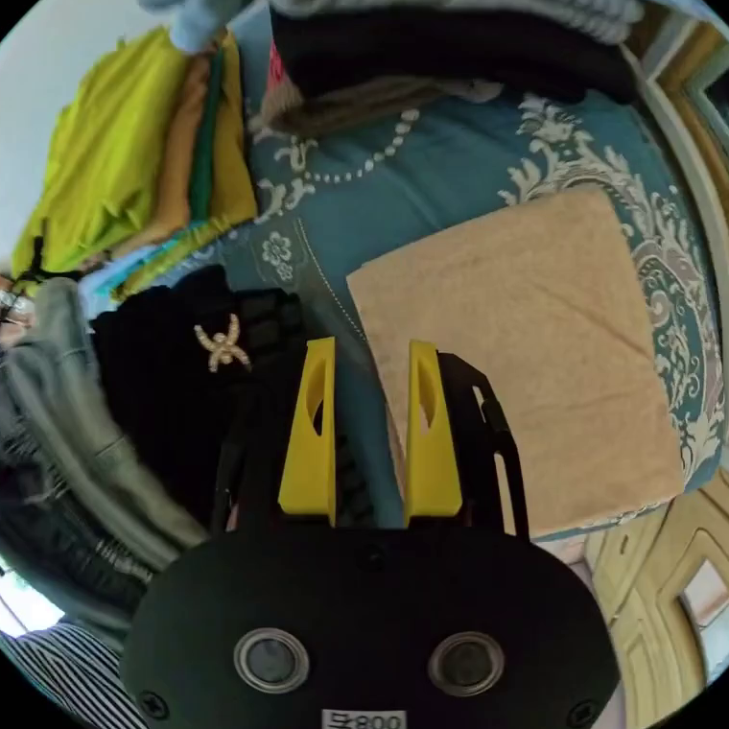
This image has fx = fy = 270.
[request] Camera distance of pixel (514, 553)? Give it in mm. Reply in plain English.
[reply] It's 45 millimeters away.
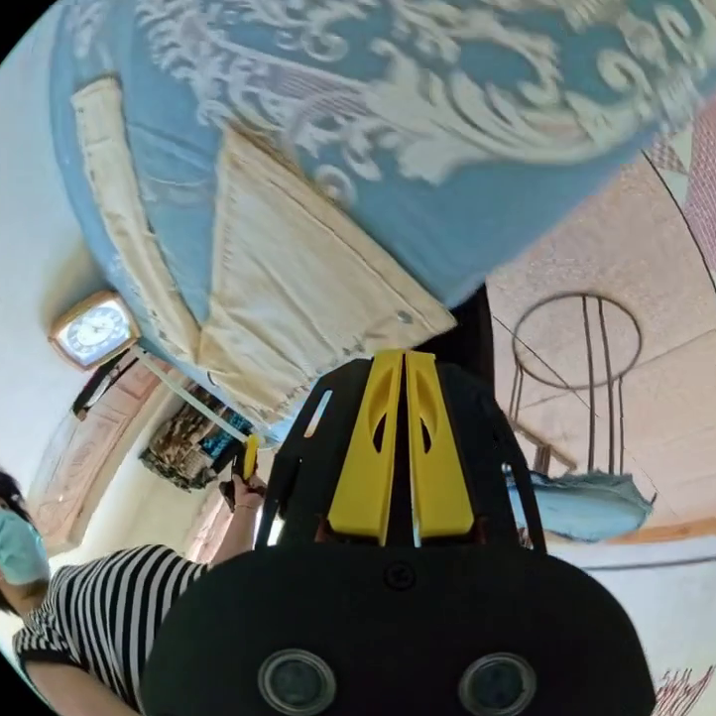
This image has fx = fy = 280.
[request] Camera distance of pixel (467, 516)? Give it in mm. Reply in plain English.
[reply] It's 57 millimeters away.
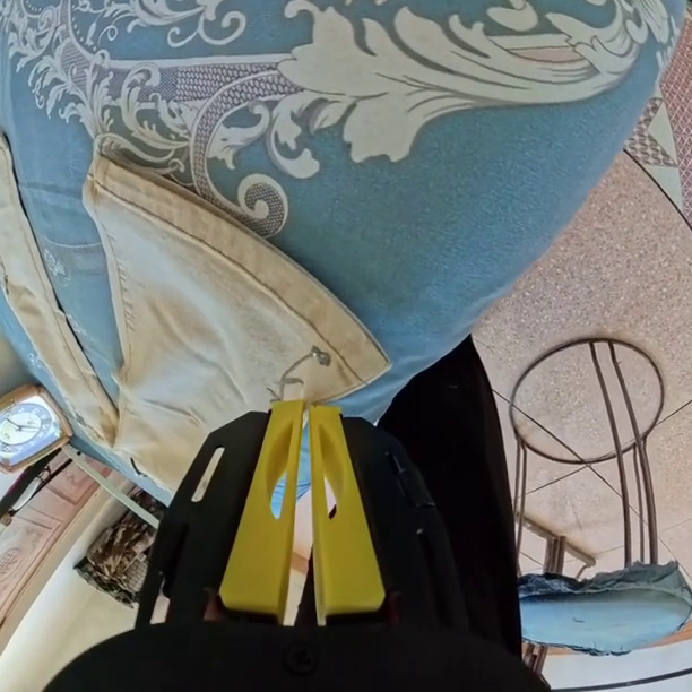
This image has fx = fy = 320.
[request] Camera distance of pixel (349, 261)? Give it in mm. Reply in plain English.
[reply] It's 171 millimeters away.
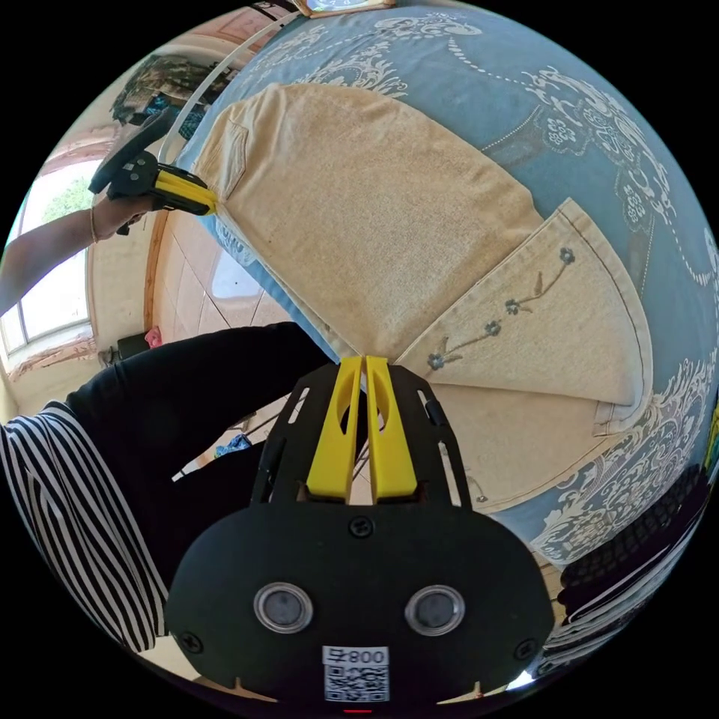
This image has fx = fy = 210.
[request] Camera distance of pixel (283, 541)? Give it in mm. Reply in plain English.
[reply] It's 40 millimeters away.
